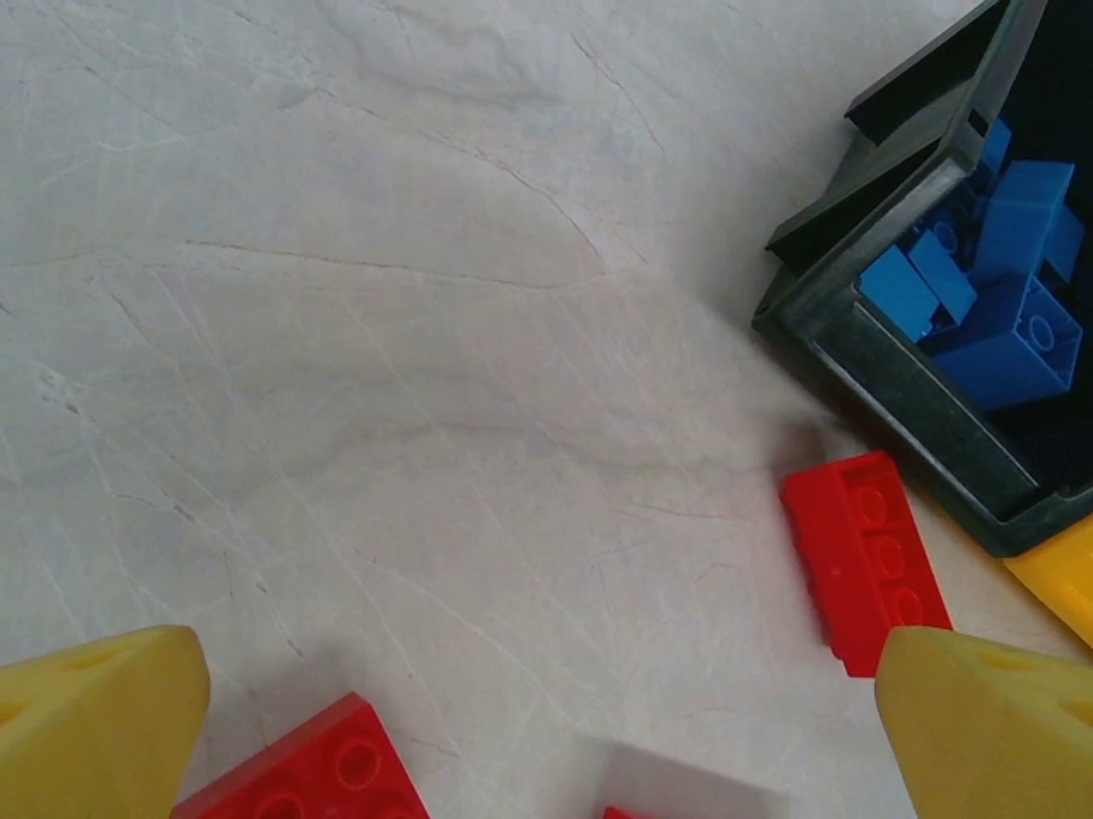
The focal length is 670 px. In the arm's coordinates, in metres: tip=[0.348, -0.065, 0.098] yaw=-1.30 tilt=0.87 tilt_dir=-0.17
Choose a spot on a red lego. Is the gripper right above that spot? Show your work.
Red lego: at (856, 536)
Spot straight below the gripper: (393, 649)
Offset right in the picture ≈ 0.128 m
Offset up in the picture ≈ 0.029 m
Picture right, in the arm's axes = (cos(yaw), sin(yaw)) = (cos(-1.30), sin(-1.30)) = (0.267, -0.964)
Picture up, in the arm's axes = (-sin(yaw), cos(yaw)) = (0.964, 0.267)
Move = offset right * picture right + offset up * picture up = 0.128 * (0.267, -0.964) + 0.029 * (0.964, 0.267) = (0.062, -0.116) m
New position = tip + move = (0.348, -0.065) + (0.062, -0.116) = (0.410, -0.181) m
Distance to move = sqrt(0.062^2 + (-0.116)^2) = 0.132 m
Lined up (within 0.02 m)? 0.132 >= 0.02, so no
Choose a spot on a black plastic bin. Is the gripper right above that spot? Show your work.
Black plastic bin: at (1008, 470)
Spot straight below the gripper: (393, 649)
Offset right in the picture ≈ 0.179 m
Offset up in the picture ≈ 0.049 m
Picture right, in the arm's axes = (cos(yaw), sin(yaw)) = (cos(-1.30), sin(-1.30)) = (0.267, -0.964)
Picture up, in the arm's axes = (-sin(yaw), cos(yaw)) = (0.964, 0.267)
Move = offset right * picture right + offset up * picture up = 0.179 * (0.267, -0.964) + 0.049 * (0.964, 0.267) = (0.095, -0.159) m
New position = tip + move = (0.348, -0.065) + (0.095, -0.159) = (0.443, -0.224) m
Distance to move = sqrt(0.095^2 + (-0.159)^2) = 0.185 m
Lined up (within 0.02 m)? 0.185 >= 0.02, so no
